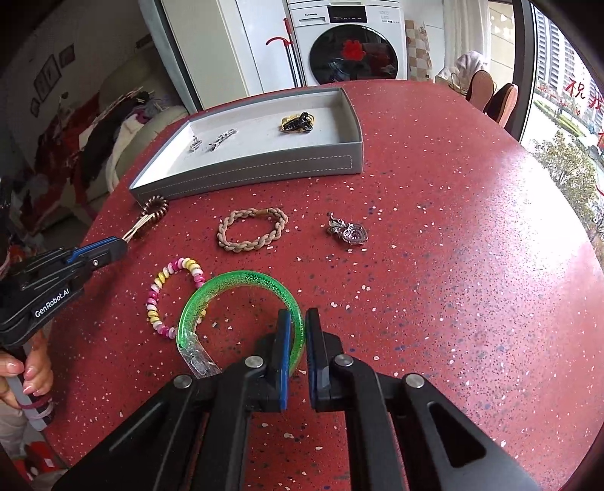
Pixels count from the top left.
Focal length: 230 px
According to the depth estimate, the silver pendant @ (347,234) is seventeen centimetres from the camera.
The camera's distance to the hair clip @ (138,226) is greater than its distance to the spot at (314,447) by eleven centimetres.
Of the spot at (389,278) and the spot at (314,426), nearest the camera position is the spot at (314,426).
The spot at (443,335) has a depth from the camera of twelve centimetres.
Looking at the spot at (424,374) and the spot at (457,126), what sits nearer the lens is the spot at (424,374).
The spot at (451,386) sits ten centimetres from the camera.
